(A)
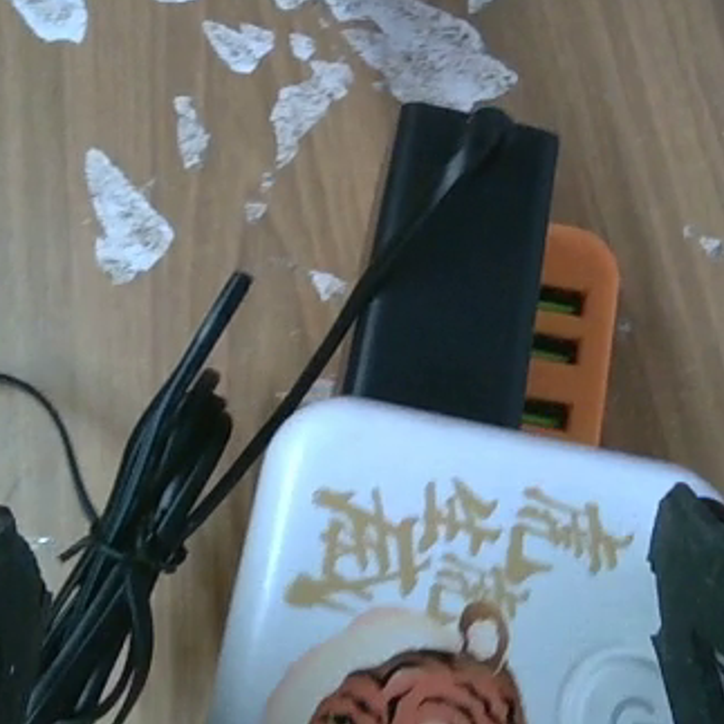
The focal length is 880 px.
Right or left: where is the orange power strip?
right
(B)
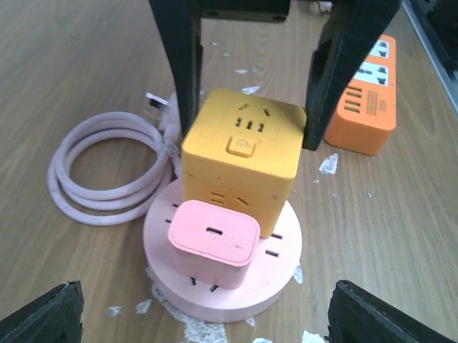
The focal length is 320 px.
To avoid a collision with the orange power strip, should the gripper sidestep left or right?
left
